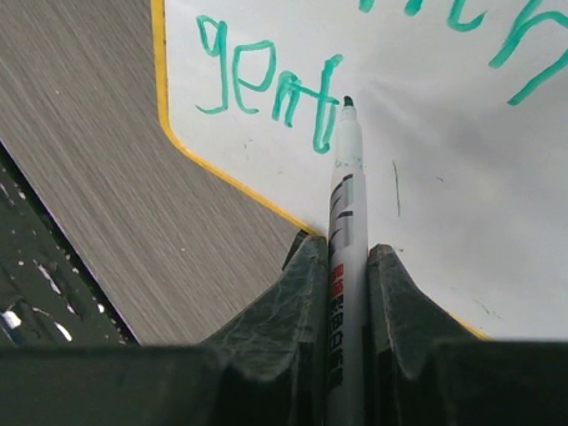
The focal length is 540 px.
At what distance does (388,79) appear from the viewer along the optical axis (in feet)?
0.58

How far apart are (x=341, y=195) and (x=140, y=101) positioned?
0.21 metres

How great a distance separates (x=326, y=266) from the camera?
12.6cm

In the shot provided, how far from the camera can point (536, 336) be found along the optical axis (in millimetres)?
240

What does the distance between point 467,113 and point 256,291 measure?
0.622 feet

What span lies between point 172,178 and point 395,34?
0.19 meters

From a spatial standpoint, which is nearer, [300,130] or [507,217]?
[507,217]

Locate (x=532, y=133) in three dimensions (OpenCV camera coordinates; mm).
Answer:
(77, -25, 158)

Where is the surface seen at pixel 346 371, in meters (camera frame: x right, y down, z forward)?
(0.012, 0.030, 0.103)

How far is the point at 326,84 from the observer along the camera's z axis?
19.5cm

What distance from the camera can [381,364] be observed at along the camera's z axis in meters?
0.08

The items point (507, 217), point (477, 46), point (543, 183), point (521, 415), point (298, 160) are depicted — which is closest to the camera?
point (521, 415)

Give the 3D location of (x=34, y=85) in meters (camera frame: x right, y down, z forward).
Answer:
(-0.142, -0.074, 0.331)

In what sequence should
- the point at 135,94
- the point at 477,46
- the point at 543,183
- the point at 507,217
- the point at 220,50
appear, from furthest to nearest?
the point at 135,94
the point at 220,50
the point at 507,217
the point at 543,183
the point at 477,46

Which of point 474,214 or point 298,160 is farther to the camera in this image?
point 298,160

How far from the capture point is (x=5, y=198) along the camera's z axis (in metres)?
0.35

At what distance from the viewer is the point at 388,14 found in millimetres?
156

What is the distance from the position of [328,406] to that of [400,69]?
0.11 metres

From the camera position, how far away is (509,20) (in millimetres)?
135

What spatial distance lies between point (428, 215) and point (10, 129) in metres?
0.25

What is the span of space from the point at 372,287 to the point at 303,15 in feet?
0.34

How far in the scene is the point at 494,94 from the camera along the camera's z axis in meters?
0.15

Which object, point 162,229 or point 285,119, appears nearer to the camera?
point 285,119
